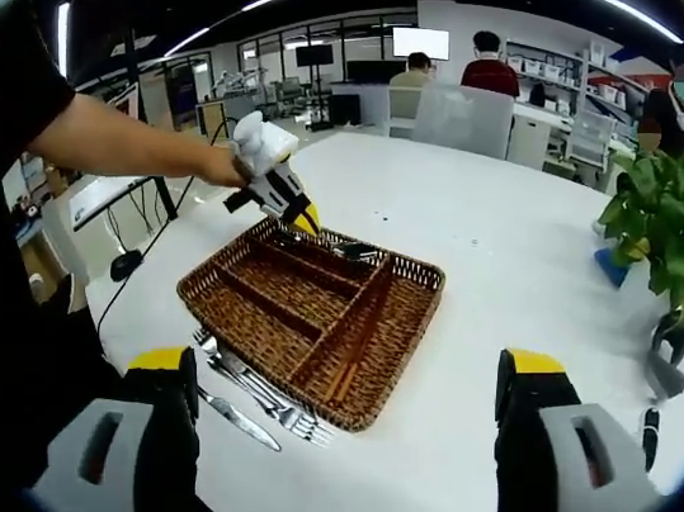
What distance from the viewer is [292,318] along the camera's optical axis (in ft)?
1.157

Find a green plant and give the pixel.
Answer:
[665,236]

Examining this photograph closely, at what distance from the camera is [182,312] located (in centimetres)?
40.3

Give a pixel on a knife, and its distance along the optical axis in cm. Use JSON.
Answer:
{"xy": [234, 420], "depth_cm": 27.6}

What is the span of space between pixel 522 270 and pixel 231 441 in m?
0.558

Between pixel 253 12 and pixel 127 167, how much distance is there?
6.527 meters

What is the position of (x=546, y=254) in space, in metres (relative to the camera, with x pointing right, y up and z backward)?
(0.446, -0.006, -0.463)

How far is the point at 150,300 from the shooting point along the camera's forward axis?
421mm

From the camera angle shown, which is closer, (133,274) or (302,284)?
(302,284)

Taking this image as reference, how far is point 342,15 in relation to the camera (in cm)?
425.4

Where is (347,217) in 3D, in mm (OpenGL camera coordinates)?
(12, 89, -611)

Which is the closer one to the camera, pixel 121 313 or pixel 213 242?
pixel 121 313

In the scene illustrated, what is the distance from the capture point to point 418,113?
1083 millimetres

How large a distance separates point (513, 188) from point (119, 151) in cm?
95.2

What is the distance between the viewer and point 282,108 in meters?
5.047

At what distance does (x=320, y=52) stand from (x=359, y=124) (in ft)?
4.830

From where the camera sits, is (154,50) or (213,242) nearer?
(213,242)

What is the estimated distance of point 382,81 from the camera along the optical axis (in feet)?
13.893

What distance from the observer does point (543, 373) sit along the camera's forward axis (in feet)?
0.235

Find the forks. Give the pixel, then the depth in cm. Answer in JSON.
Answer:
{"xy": [259, 394], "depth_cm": 30.0}
